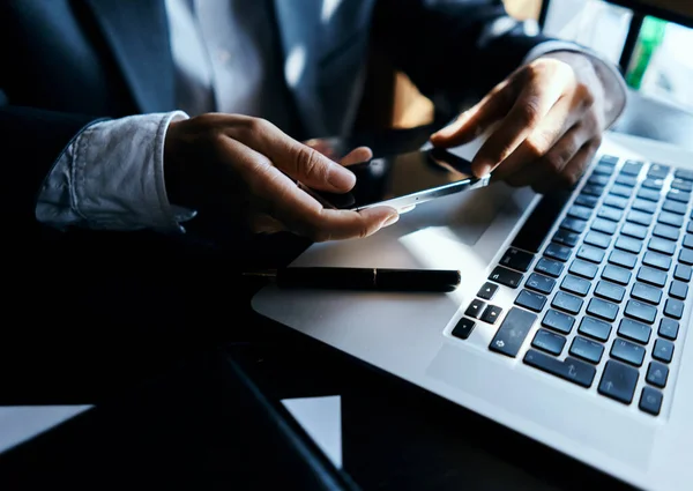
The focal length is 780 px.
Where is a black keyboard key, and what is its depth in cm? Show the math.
Location: (563, 367)
Endpoints: (524, 356), (594, 378)
Span in pixels = √((594 − 524)² + (378 − 356)²) = 73 px
Real span ≈ 3.6 cm
Depth = focal length × real span ÷ span in pixels = 780 × 3.6 ÷ 73 = 38.5 cm
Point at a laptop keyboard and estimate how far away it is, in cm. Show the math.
Location: (600, 282)
Endpoints: (553, 374), (660, 164)
Span in pixels = √((660 − 553)² + (374 − 164)²) = 236 px
Real span ≈ 13.2 cm
Depth = focal length × real span ÷ span in pixels = 780 × 13.2 ÷ 236 = 43.6 cm
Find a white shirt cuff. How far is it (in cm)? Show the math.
Location: (113, 179)
Endpoints: (36, 214), (187, 117)
Span in pixels = √((187 − 36)² + (214 − 117)²) = 179 px
Real span ≈ 11.1 cm
Depth = focal length × real span ÷ span in pixels = 780 × 11.1 ÷ 179 = 48.4 cm
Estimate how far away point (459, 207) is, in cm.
50.9
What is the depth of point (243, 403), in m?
0.368
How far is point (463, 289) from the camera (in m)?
0.435
